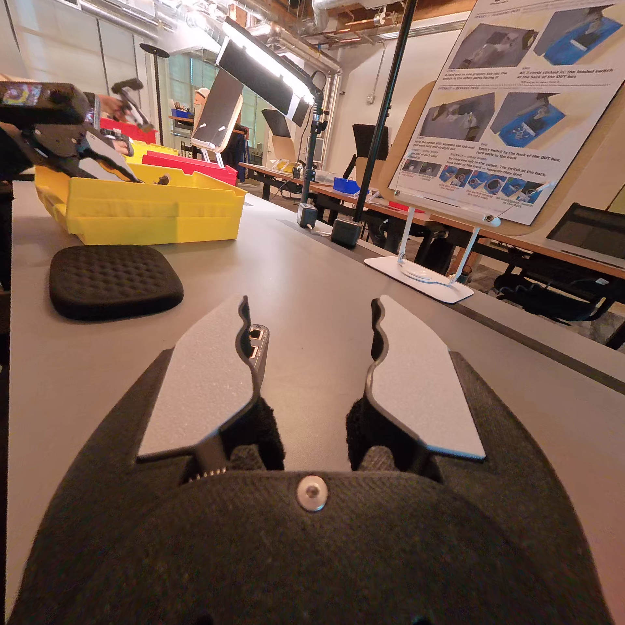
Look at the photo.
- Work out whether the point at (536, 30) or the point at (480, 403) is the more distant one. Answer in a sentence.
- That's the point at (536, 30).
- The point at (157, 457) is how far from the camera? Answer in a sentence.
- It's about 5.9 cm away.
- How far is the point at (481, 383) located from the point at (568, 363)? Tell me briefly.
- Approximately 47.2 cm.
